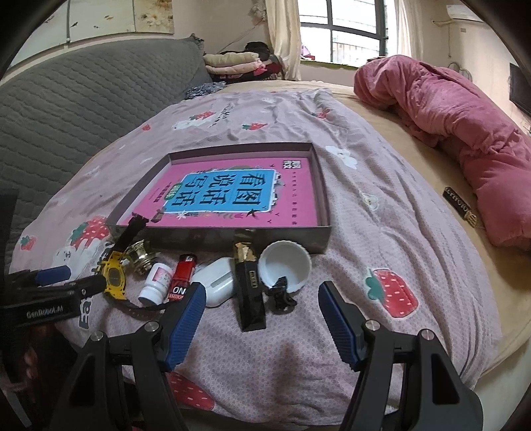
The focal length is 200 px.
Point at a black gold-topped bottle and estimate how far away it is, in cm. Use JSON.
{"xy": [249, 284], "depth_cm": 17.5}
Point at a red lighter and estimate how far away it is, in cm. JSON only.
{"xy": [181, 277], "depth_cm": 20.6}
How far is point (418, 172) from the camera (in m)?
0.347
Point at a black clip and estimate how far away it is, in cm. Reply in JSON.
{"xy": [281, 294], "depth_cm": 17.7}
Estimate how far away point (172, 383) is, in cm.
13.8
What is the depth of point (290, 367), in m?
0.141
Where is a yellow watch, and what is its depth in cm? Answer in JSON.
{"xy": [114, 277], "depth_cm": 19.9}
